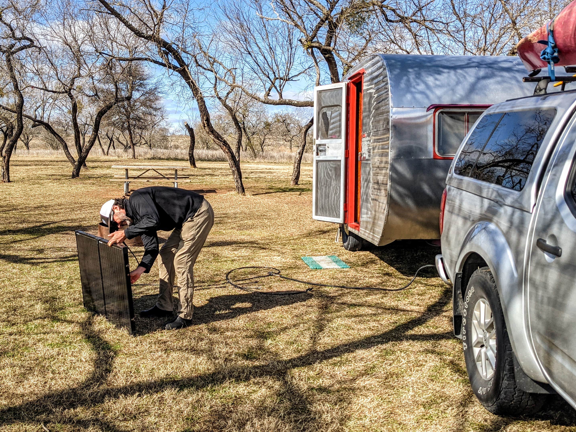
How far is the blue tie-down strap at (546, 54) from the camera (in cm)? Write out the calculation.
Opposite edges: (546, 24), (555, 80)
Physical size ≈ 39.6 cm
Size in the image = √((555 - 546)² + (80 - 24)²) = 57 px
Focal length ≈ 540 px
Depth = focal length · physical size / size in the image = 540 · 39.6 / 57 = 375.2 cm
